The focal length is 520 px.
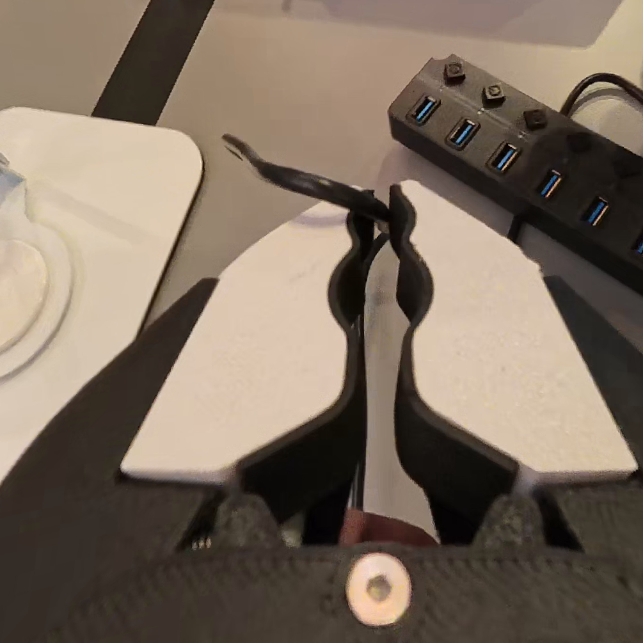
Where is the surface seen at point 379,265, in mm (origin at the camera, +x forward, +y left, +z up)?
(245, -30, 29)

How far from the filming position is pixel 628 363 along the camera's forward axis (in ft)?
0.243

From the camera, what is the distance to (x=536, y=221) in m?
0.214

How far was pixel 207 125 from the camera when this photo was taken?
11.45 inches

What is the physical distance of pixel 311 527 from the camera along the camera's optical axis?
0.759 ft

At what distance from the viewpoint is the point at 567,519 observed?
6.0cm

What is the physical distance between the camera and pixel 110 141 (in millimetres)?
303

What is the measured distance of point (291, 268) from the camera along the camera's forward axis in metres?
0.097

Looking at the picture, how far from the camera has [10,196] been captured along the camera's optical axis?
1.010 feet

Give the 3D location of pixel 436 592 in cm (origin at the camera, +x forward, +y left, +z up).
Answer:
(5.3, -1.1, -2.5)

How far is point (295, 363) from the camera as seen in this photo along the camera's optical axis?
3.17 inches

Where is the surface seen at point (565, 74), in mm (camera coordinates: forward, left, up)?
(235, -127, 129)
